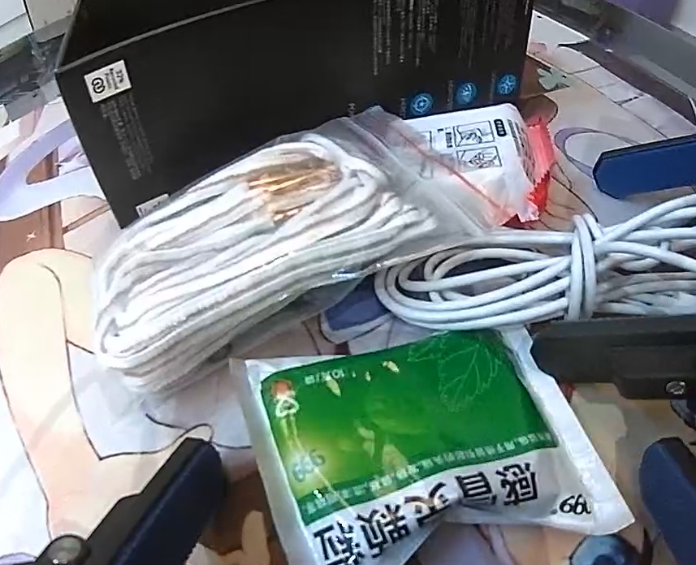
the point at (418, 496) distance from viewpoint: 96 millimeters
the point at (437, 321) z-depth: 130 millimeters
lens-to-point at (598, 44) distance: 275 millimeters
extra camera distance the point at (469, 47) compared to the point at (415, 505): 82 millimeters
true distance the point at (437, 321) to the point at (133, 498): 87 millimeters
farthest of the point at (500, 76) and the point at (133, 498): The point at (500, 76)
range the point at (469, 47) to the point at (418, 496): 162 millimeters
